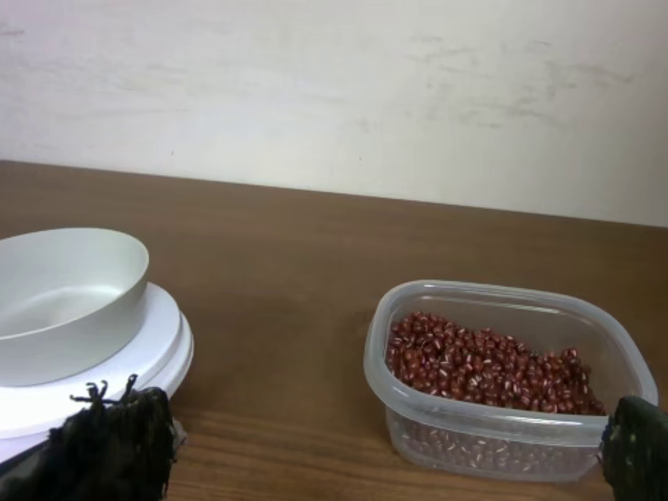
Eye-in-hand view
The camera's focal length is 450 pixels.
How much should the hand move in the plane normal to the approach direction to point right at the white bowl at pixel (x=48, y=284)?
left: 24.7 cm; down: 8.2 cm
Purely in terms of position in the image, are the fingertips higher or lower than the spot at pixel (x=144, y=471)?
higher
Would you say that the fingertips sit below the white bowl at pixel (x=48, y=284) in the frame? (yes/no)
yes
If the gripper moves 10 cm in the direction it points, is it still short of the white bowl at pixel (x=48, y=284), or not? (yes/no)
yes
